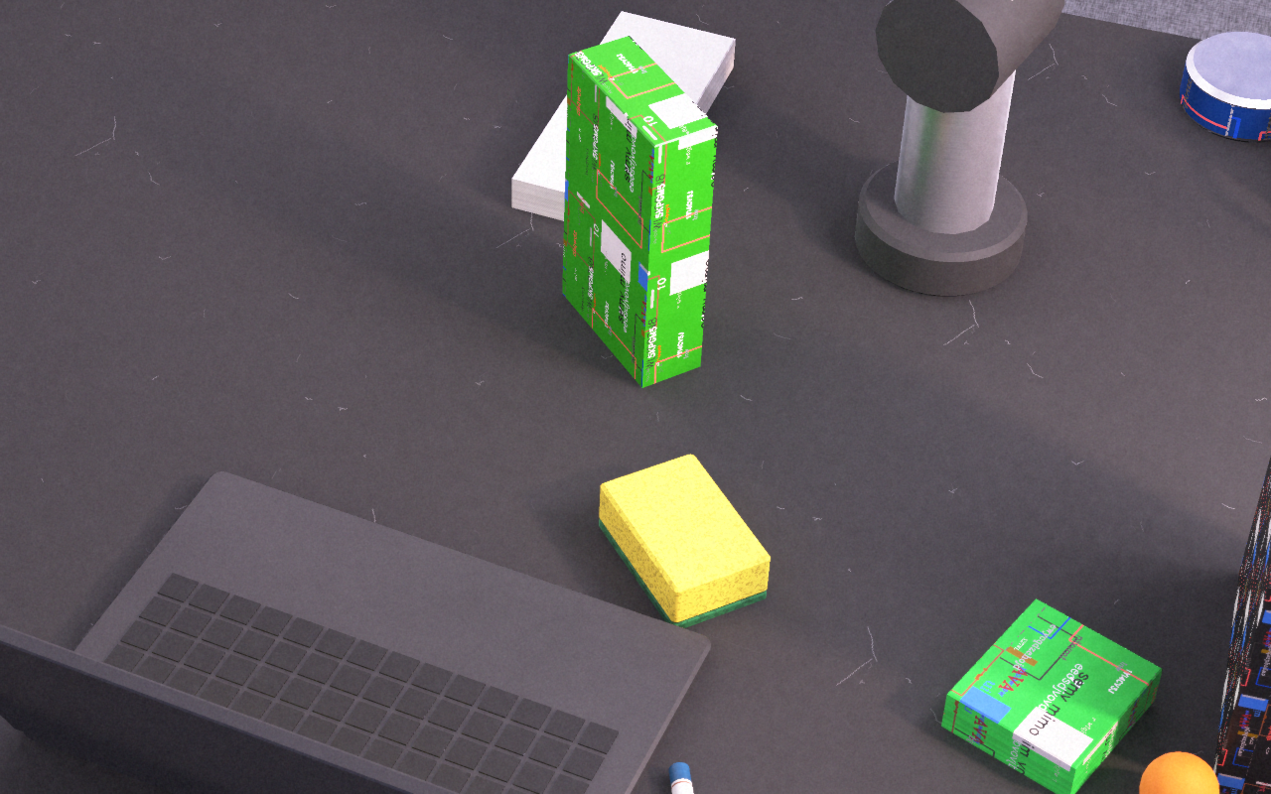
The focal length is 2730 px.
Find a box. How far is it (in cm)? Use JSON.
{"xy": [636, 208], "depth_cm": 153.6}
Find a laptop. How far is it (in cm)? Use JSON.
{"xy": [349, 665], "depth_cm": 143.0}
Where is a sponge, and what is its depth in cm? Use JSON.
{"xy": [683, 542], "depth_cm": 147.5}
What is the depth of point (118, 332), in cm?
163.2
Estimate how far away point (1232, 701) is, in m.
1.378
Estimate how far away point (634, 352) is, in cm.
160.5
